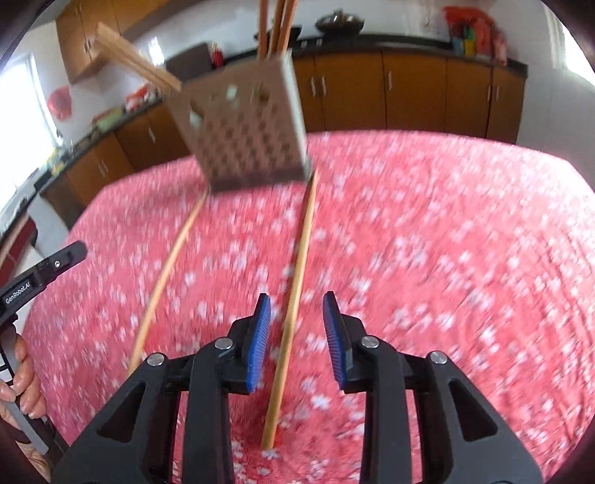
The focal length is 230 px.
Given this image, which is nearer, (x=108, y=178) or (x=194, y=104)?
(x=194, y=104)

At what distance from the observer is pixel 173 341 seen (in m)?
0.153

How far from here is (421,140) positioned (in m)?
0.293

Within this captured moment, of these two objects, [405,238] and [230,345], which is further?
[405,238]

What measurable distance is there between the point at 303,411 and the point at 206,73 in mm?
2054

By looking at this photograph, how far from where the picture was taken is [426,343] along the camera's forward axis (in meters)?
0.121

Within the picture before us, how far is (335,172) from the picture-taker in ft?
0.859

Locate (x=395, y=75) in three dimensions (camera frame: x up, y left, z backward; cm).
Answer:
(94.5, -56.0, -96.1)

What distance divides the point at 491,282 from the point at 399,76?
1353 millimetres

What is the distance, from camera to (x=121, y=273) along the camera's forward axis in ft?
0.716

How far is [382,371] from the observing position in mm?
61

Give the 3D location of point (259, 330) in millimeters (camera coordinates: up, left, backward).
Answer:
(-36, 15, -87)

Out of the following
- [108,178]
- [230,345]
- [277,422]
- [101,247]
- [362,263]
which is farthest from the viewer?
[108,178]

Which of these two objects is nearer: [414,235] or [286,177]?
[414,235]

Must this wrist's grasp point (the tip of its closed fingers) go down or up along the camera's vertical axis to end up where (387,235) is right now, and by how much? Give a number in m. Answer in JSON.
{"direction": "up", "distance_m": 0.042}

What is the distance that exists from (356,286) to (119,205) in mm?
451

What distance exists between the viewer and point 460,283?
140 millimetres

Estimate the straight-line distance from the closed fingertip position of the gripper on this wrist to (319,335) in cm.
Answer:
3.0

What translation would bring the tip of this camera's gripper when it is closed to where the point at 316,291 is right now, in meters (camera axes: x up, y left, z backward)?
(0.001, -0.013, -0.034)

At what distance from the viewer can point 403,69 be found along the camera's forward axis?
36.29 inches

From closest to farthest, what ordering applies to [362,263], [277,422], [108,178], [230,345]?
[230,345] < [277,422] < [362,263] < [108,178]

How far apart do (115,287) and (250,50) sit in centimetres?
188.1

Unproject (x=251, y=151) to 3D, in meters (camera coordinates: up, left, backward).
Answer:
(0.099, 0.050, -0.237)

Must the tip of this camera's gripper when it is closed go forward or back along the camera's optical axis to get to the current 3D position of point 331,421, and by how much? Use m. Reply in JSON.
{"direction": "back", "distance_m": 0.027}

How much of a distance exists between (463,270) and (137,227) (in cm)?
38.8

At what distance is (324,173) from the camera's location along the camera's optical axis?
0.870 ft

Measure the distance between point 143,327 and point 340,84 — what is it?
136.6 centimetres
